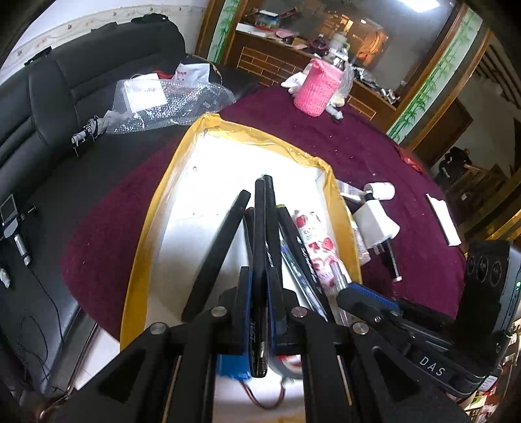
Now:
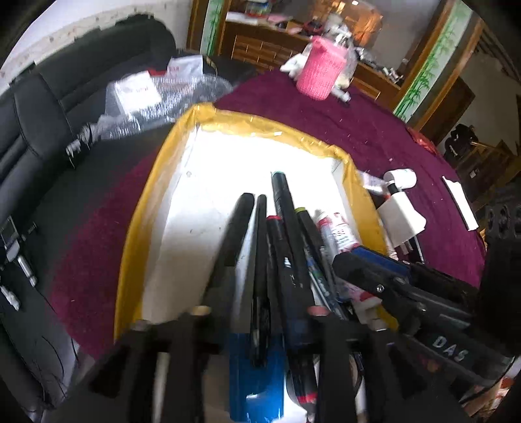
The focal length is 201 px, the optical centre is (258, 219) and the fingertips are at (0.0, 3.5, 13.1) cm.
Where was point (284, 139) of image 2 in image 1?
[275, 148]
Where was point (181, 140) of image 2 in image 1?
[192, 141]
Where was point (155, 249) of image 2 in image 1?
[162, 234]
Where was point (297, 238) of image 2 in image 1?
[275, 228]
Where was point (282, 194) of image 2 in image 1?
[266, 192]
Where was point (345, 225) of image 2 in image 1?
[319, 223]
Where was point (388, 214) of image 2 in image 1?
[362, 218]
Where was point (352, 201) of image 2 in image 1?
[329, 204]
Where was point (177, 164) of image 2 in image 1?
[187, 161]
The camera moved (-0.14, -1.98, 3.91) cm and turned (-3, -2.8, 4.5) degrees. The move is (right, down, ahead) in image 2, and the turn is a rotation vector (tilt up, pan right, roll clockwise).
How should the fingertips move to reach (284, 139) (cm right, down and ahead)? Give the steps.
In image 1: (275, 148)
Lens distortion: small
With the camera's turn undone = (275, 148) rotated by (3, 2.8, -4.5) degrees = (279, 134)
Shift in x = 279 - 284 = -5 px, too small to triangulate
Depth ~ 20.3 cm
Right of the camera ~ 2.8 cm
Down from the camera ~ -8.7 cm
From the fingertips = (right, down, depth) - fingertips = (2.8, -8.7, 20.3) - (0.0, 3.5, 13.1) = (2.8, -12.2, 7.2) cm
Is that point where the fingertips would close? no
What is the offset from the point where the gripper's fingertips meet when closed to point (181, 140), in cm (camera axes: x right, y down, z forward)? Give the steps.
In image 1: (192, 141)
Lens distortion: large, but it mostly cancels out here
With the camera's turn undone = (192, 141) rotated by (3, 2.8, -4.5) degrees = (195, 135)
Shift in x = 195 - 181 = 14 px
Pixels from centre = 195 - 258 = -63 px
Depth = (focal length * move right - pixels from centre * move ahead) / shift = (201 * (-0.14) - (-63) * 3.91) / 14 = (-28.14 - (-246.33)) / 14 = 218.19 / 14 = 15.6 cm
Right of the camera ~ -6.7 cm
Down from the camera ~ -6.9 cm
From the fingertips = (right, down, depth) - fingertips = (-6.7, -6.9, 15.6) - (0.0, 3.5, 13.1) = (-6.7, -10.4, 2.5) cm
Is that point where the fingertips would close? no
